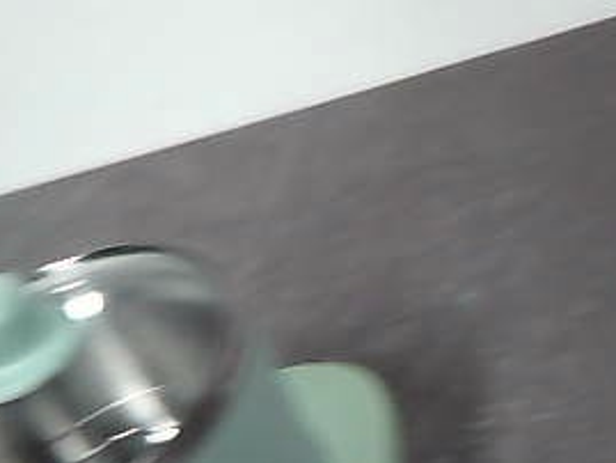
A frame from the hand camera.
the spot at pixel (x=564, y=44) depth value (metres): 0.728
the spot at pixel (x=225, y=209) distance from the spot at pixel (x=138, y=267) (metres): 0.322
range to the spot at pixel (x=308, y=85) (metres): 0.812
the spot at pixel (x=427, y=1) distance from lens (metres): 0.755
the spot at pixel (x=427, y=205) z-depth (metres): 0.636
camera range to the spot at pixel (x=138, y=267) (metres): 0.412
